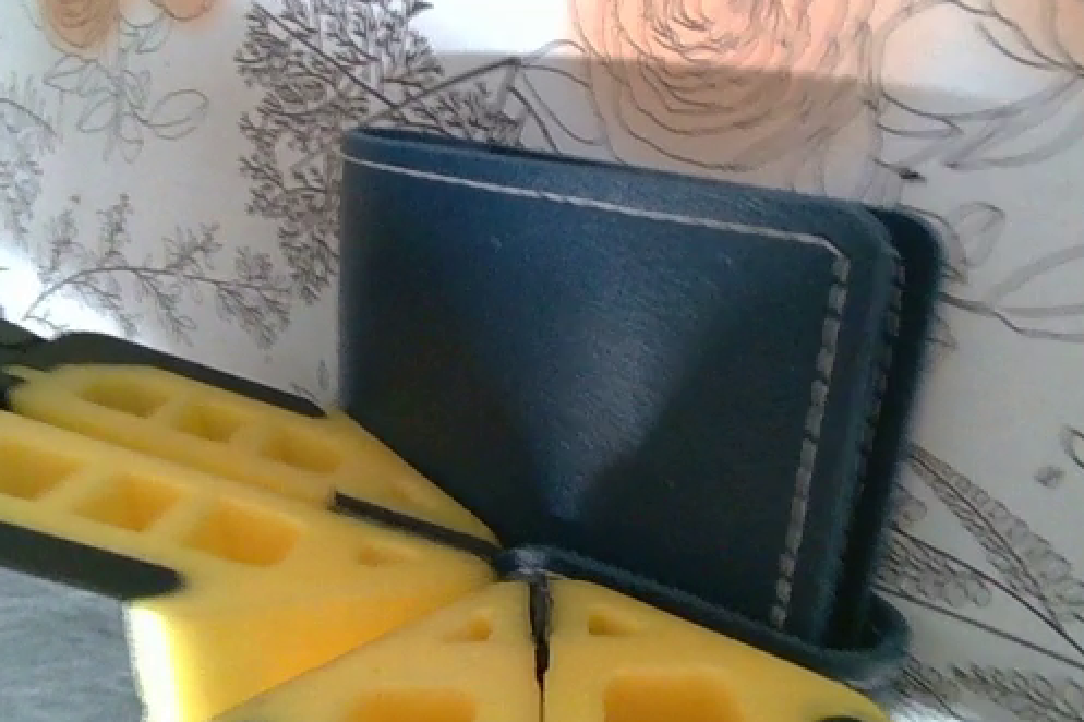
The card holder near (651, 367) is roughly 4.3 centimeters across.
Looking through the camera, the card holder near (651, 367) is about 8.6 centimeters away.
